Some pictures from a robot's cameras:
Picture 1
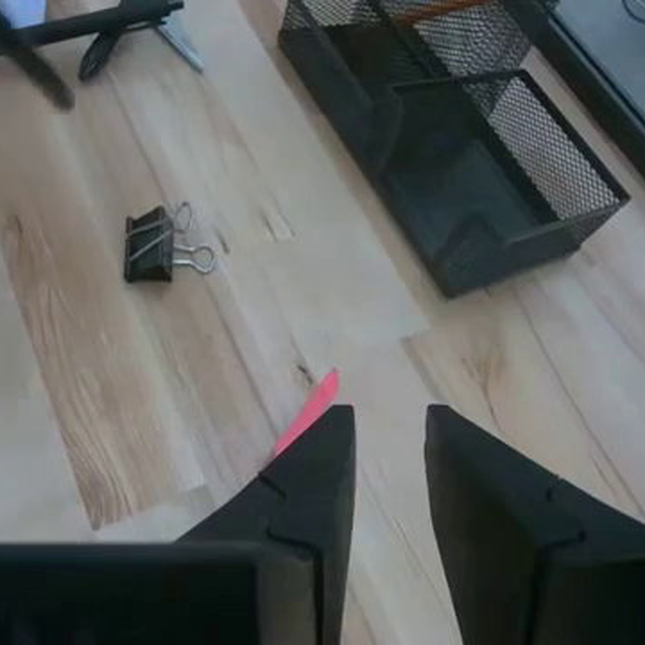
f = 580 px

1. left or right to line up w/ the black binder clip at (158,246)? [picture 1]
To grasp the black binder clip at (158,246), the jaws have to slide left.
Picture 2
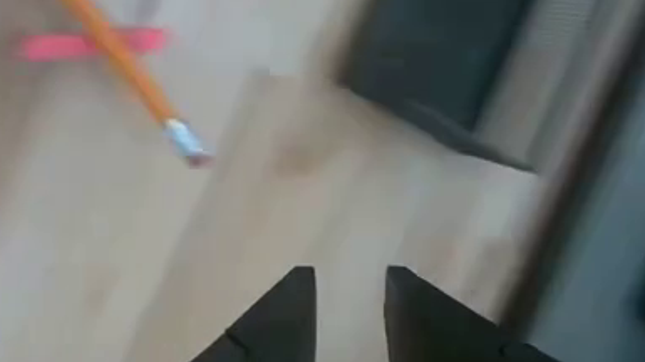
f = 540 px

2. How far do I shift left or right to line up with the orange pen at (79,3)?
With respect to the gripper tips, the lateral displacement of the orange pen at (79,3) is 8.6 cm to the left.
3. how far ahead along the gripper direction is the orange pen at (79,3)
For the fingertips to be even with the orange pen at (79,3), the arm must advance 10.1 cm.
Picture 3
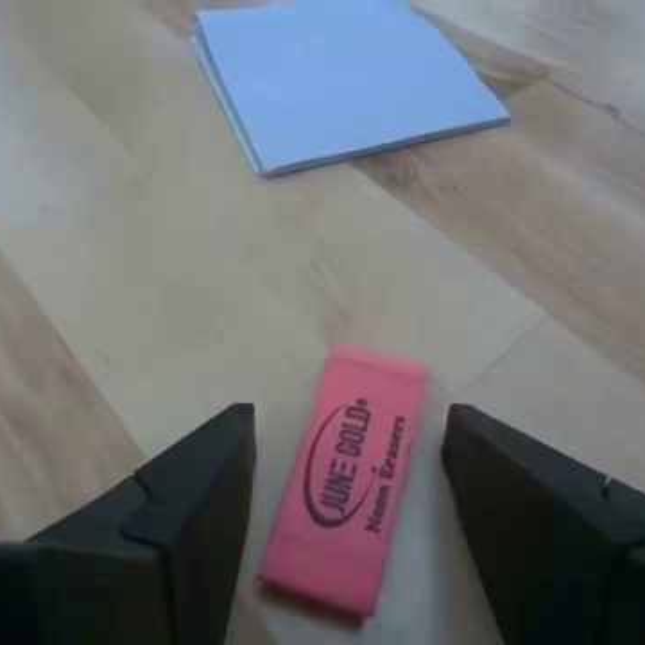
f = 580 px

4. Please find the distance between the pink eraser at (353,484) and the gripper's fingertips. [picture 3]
Measured from the fingertips, the pink eraser at (353,484) is 1.6 cm away.
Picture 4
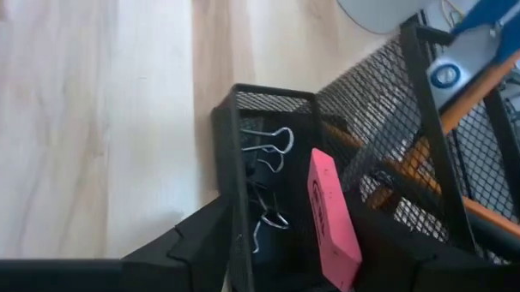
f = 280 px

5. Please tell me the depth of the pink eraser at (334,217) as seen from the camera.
Looking through the camera, the pink eraser at (334,217) is about 8.7 cm away.
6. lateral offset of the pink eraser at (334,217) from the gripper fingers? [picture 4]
Laterally, the pink eraser at (334,217) lies away from the gripper tips by 1.3 cm to the right.
